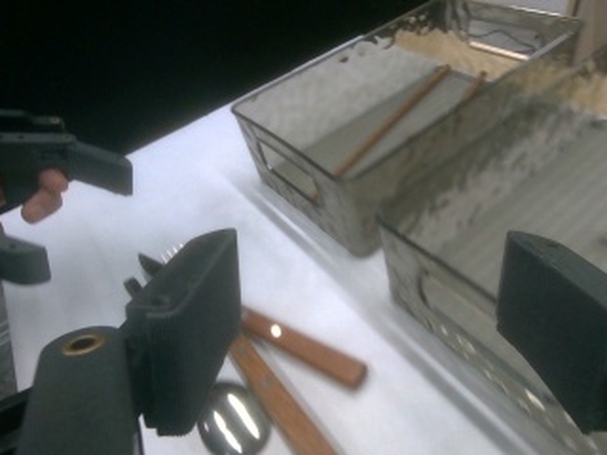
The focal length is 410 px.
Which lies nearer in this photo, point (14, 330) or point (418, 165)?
point (418, 165)

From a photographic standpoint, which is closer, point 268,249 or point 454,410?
point 454,410

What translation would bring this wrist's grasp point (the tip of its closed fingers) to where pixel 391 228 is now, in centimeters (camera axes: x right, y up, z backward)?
(3.0, 0.6, -10.2)

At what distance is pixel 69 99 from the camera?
744 millimetres

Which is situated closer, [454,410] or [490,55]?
[454,410]

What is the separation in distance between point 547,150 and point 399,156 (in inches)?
5.58

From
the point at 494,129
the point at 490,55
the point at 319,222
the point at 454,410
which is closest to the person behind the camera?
the point at 454,410

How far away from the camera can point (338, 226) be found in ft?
0.971

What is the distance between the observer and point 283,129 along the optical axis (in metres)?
0.388

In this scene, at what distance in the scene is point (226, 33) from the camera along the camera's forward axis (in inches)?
29.07

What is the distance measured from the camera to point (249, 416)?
0.241 metres

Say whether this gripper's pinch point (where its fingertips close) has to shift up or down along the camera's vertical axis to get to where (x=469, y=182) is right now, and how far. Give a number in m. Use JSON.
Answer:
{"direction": "up", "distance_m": 0.036}

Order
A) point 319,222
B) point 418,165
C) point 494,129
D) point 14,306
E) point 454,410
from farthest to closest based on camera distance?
point 14,306 → point 319,222 → point 418,165 → point 494,129 → point 454,410

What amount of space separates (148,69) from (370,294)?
652 mm

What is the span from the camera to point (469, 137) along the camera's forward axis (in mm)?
299

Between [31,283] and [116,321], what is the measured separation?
0.130 meters

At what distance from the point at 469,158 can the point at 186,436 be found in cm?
23.8

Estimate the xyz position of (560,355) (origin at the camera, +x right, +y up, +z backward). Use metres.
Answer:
(0.050, -0.025, -0.077)

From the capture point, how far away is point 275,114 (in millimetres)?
374

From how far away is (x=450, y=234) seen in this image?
0.936ft

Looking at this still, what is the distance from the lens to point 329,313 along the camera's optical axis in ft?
0.908

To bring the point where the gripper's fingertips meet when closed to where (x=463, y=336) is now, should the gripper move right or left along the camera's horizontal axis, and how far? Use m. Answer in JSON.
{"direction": "right", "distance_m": 0.068}

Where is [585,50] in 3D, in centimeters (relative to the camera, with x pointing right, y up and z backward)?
(24.4, 15.4, -33.9)

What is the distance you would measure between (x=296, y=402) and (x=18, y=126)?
23.7cm

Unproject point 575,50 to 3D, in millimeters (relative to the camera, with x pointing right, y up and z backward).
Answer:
(228, 149, -328)

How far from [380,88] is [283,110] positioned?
4.76 inches

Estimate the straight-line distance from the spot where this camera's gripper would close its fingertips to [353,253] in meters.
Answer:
0.193
